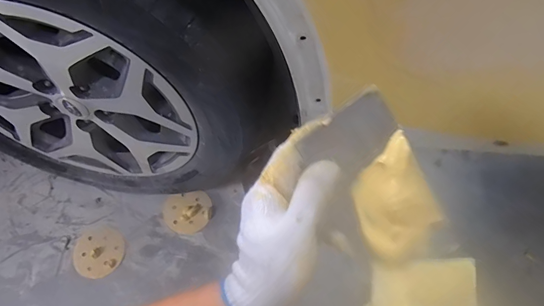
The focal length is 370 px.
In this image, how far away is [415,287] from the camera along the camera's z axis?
298 mm

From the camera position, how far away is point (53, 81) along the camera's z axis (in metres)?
0.596

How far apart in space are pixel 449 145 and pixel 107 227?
77.2cm

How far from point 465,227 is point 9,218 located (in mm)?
1119

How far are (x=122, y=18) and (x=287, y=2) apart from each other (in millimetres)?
209

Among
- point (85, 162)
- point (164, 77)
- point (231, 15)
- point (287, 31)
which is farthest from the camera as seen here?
point (85, 162)

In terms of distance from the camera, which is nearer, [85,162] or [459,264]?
[459,264]

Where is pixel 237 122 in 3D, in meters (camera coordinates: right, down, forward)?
(-0.057, -0.049, 0.594)

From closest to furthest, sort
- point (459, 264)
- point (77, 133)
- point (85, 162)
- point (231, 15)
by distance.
point (459, 264), point (231, 15), point (77, 133), point (85, 162)

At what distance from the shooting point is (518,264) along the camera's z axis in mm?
883

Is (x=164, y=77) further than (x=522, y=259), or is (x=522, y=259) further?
(x=522, y=259)

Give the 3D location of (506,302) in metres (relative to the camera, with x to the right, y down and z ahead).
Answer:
(0.500, 0.320, 0.856)

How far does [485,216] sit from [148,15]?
2.857 feet

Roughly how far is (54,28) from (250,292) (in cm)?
44.7

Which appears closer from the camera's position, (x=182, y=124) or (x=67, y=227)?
(x=182, y=124)

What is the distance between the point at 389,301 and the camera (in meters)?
0.300

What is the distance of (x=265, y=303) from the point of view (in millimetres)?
293

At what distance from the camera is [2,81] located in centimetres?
63.1

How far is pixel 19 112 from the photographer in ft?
2.268

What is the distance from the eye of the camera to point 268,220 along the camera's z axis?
29.0 cm

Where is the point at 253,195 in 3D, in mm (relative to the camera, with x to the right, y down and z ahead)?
(-16, 34, 299)

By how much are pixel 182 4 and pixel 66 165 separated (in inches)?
23.59

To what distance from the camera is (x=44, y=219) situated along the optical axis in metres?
0.911
